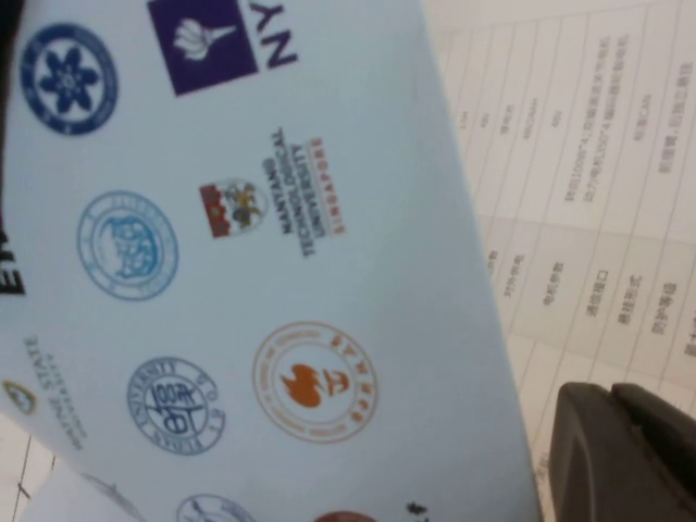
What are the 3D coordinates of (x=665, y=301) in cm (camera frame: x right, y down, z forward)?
(8.2, 0.8, 17.0)

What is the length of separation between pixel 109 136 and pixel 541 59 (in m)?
0.158

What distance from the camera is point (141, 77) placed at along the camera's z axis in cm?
9.6

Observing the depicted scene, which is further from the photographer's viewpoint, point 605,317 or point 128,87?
point 605,317

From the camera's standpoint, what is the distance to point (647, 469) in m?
0.082

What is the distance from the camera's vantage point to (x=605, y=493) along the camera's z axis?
0.078 m

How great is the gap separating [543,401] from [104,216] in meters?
0.134

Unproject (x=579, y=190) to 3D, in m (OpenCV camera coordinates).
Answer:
(0.069, -0.023, 0.193)

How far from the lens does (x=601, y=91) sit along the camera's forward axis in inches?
7.69

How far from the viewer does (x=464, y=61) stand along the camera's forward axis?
0.238 metres

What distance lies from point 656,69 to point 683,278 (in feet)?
0.200

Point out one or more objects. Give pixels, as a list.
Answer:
- page (260, 272)

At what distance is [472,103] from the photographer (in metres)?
0.229

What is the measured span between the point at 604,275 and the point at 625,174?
2.9 cm

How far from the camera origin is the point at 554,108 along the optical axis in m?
0.206

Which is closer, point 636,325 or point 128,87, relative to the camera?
point 128,87

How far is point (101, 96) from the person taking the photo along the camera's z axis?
0.322ft
